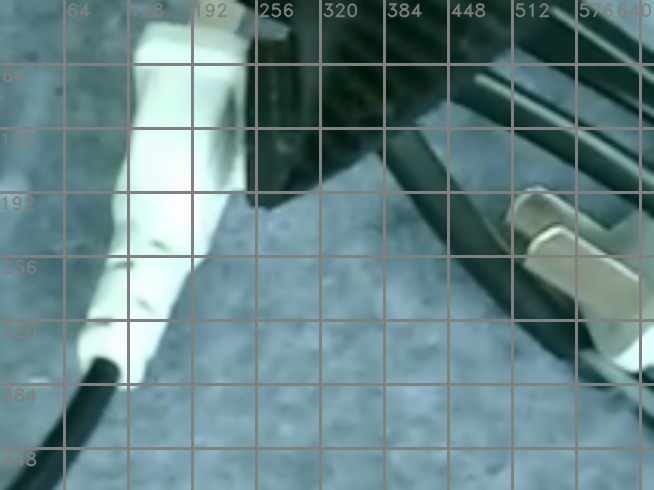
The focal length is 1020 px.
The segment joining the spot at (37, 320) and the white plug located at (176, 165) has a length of 1 inch.
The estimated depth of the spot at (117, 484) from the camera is 5 inches.
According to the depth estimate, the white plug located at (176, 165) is 5 inches from the camera.
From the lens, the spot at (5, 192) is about 5 inches away.
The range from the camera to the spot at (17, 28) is 5 inches.
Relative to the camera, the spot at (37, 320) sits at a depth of 5 inches.
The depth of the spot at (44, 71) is 5 inches.
